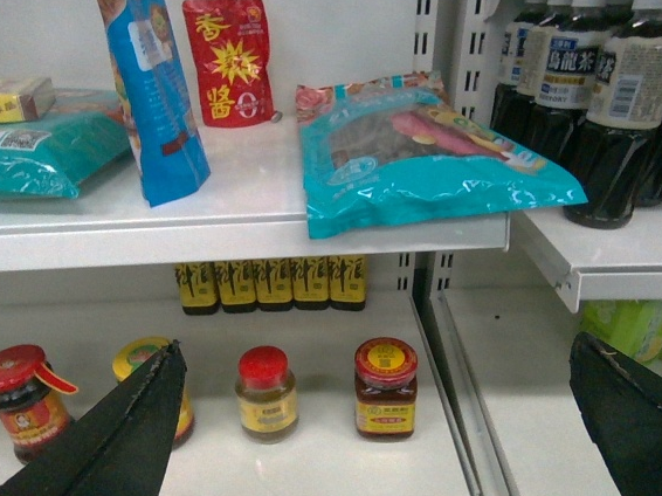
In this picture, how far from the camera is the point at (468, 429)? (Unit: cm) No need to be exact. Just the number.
59

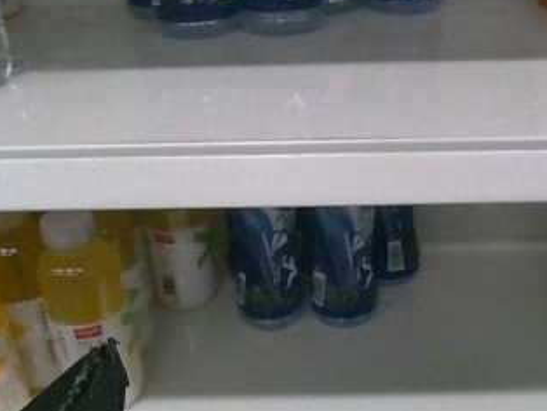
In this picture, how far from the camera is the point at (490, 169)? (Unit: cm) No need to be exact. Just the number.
37

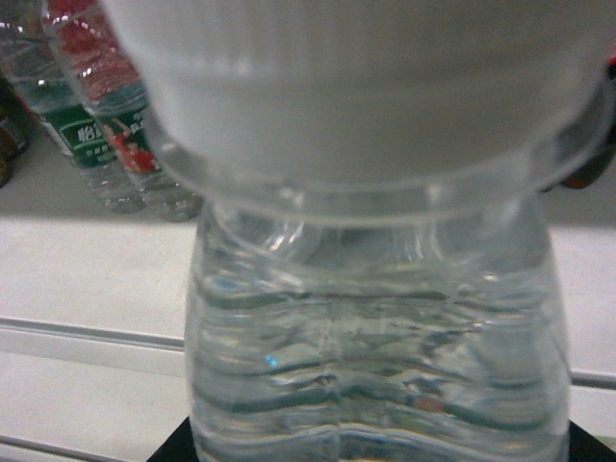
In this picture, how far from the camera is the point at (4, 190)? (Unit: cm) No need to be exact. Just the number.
46

